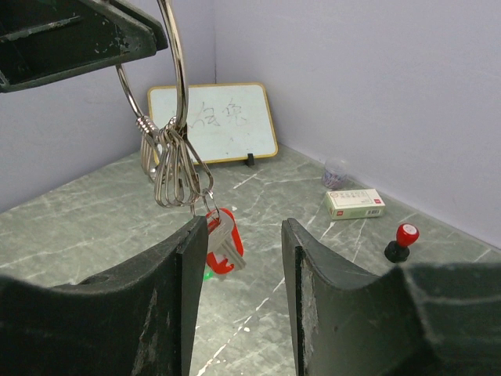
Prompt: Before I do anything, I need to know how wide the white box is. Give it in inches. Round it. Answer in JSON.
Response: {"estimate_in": 2}

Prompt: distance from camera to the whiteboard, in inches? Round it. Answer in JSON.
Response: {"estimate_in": 30}

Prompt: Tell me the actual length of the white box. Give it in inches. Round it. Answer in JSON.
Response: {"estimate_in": 5}

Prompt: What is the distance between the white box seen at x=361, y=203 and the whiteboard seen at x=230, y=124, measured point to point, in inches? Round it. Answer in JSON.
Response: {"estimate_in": 14}

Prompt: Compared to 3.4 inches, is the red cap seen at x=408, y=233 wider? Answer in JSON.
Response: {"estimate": false}

